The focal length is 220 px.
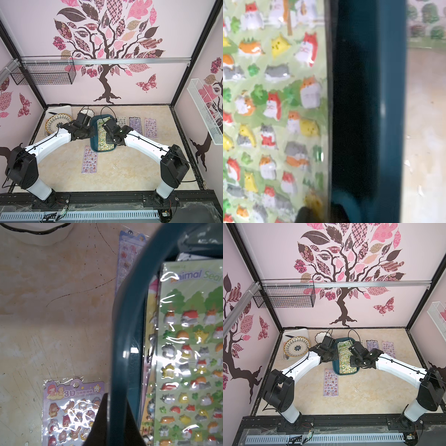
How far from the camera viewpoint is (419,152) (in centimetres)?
22.8

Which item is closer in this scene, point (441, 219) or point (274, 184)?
point (274, 184)

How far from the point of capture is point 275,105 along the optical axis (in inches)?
3.92

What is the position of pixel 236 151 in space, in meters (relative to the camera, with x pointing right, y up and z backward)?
(-0.053, -0.020, -0.117)

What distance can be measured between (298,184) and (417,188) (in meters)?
0.165

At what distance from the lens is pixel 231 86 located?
4.26 inches

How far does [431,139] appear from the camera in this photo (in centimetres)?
22.7

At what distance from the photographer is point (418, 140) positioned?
0.228 metres

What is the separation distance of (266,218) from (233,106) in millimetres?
59

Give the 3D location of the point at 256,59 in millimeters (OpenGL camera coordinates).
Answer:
(-36, 22, -97)

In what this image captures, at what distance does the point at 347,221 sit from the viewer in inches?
3.32

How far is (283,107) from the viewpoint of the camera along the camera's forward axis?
0.098 meters

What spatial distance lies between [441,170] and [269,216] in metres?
0.177

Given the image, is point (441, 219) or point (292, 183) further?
point (441, 219)

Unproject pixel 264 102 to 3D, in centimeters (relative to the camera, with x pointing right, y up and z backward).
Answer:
(-3.4, 0.4, -10.2)

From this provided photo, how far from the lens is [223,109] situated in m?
0.115

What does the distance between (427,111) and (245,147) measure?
0.181 m

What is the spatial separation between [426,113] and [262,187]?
0.576 feet

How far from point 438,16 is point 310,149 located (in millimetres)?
205

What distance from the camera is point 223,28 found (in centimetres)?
10.1
